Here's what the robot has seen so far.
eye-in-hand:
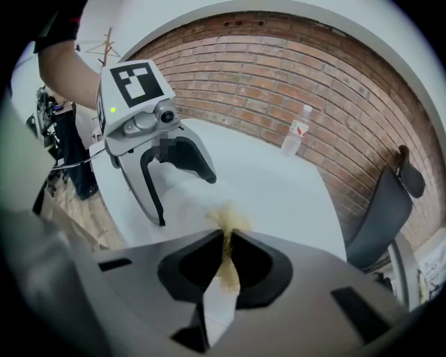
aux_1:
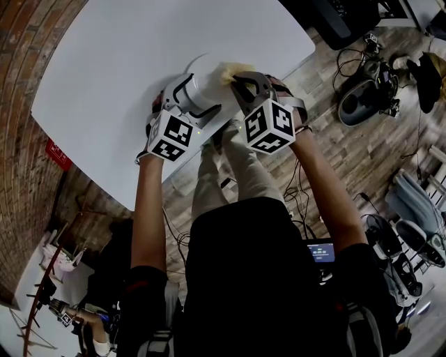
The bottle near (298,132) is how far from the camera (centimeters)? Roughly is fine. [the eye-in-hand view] I'd estimate 35cm.
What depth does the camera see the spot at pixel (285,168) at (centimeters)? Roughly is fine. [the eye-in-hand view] Somewhere near 35cm.
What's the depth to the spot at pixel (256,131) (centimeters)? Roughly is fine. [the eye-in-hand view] I'd estimate 52cm.
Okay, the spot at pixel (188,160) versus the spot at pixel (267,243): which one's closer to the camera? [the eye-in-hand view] The spot at pixel (267,243) is nearer the lens.
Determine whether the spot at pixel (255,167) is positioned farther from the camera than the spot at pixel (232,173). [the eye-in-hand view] yes
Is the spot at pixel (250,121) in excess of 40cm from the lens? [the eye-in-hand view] yes
